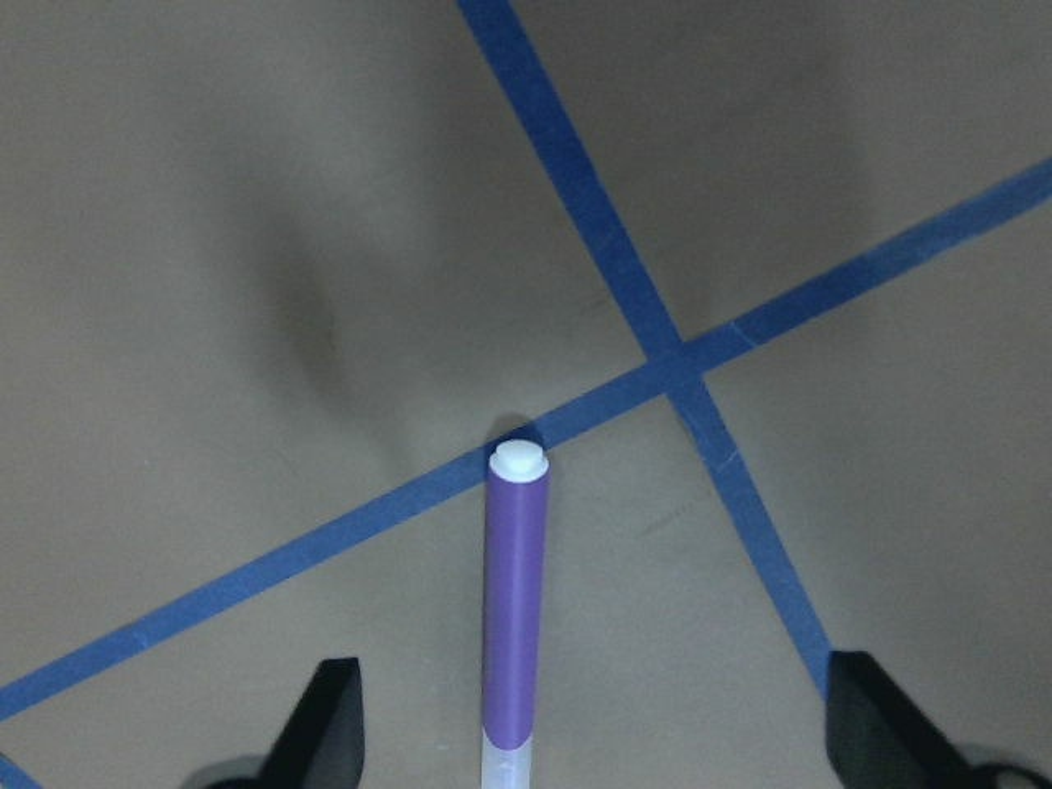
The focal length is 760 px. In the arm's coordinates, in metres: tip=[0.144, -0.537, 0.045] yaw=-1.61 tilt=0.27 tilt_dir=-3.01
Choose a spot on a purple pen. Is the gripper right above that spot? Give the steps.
Purple pen: pixel (516, 480)
Spot straight below the gripper: (565, 528)
Offset right in the picture ~ -0.014 m
Offset up in the picture ~ 0.022 m
Picture right, in the arm's axes = (cos(yaw), sin(yaw)) = (cos(-1.61), sin(-1.61)) = (-0.039, -0.999)
Picture up, in the arm's axes = (-sin(yaw), cos(yaw)) = (0.999, -0.039)
Move = offset right * picture right + offset up * picture up = -0.014 * (-0.039, -0.999) + 0.022 * (0.999, -0.039) = (0.023, 0.013) m
Target = tip + move = (0.144, -0.537) + (0.023, 0.013) = (0.167, -0.524) m
Distance to move = sqrt(0.023**2 + 0.013**2) = 0.026 m
Lined up (within 0.02 m)? 0.026 >= 0.02, so no
